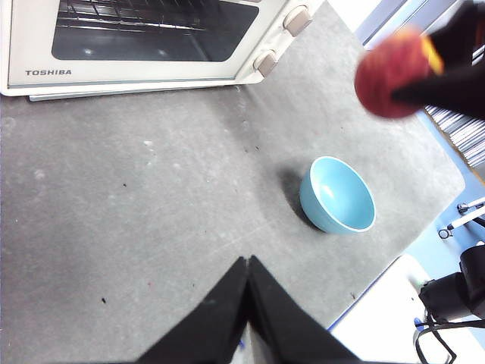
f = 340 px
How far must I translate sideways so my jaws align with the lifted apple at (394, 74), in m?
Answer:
0.110 m right, approximately.
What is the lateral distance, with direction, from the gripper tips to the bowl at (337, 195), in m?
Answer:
0.140 m right, more or less.
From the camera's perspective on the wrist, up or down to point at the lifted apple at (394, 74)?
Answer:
Go up.
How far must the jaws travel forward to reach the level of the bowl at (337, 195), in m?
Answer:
Something like 0.397 m.
